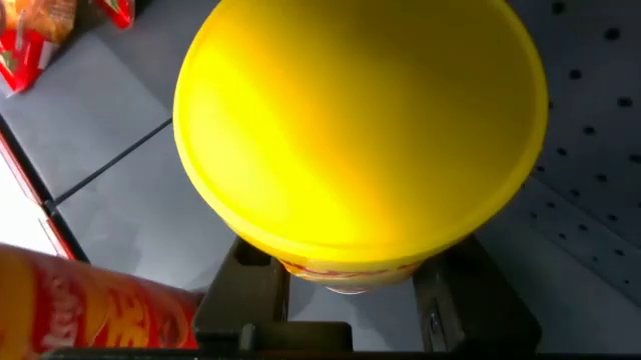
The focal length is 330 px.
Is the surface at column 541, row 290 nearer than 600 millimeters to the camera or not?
Yes

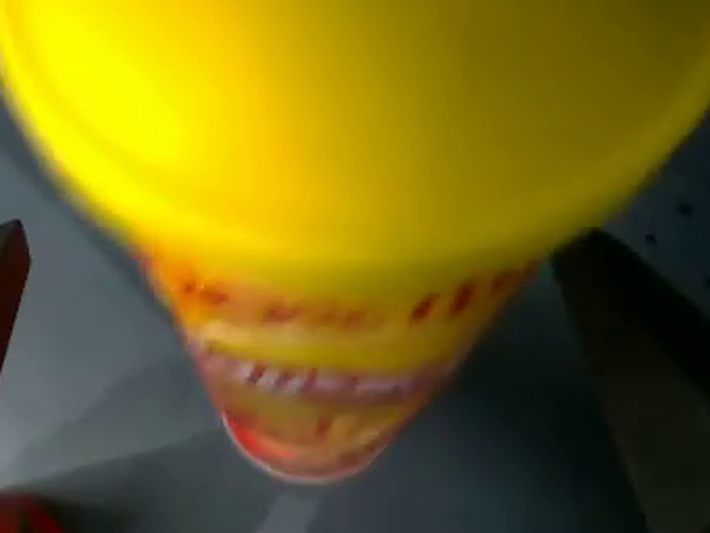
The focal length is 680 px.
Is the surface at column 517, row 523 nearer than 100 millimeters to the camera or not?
No

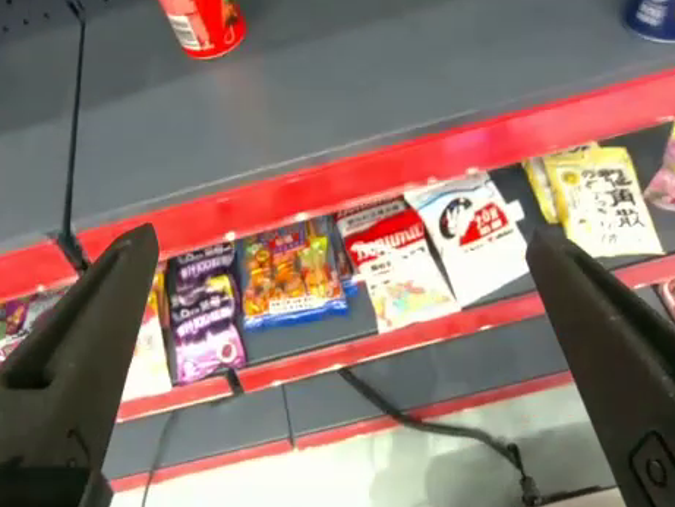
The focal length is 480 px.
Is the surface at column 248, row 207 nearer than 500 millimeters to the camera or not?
Yes

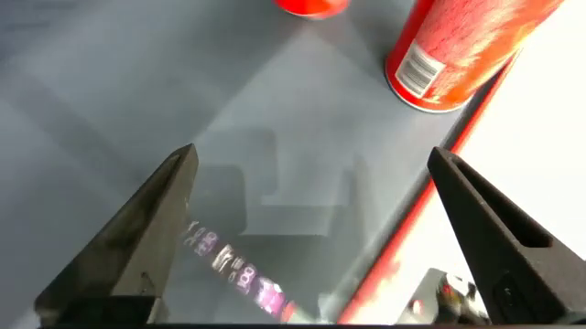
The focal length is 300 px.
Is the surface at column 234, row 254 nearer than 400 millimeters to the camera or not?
Yes

